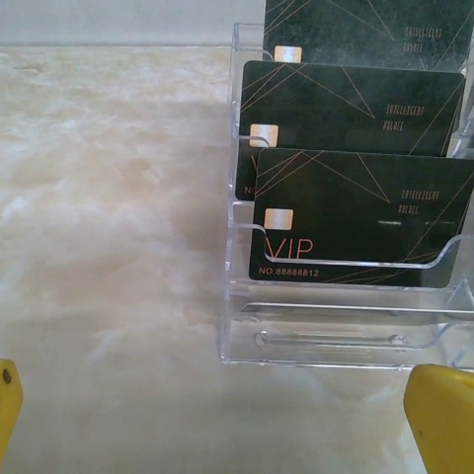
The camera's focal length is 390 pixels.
| distance, fingertips to the flat black rectangular credit cards @ (364, 211) | 3.8 inches |
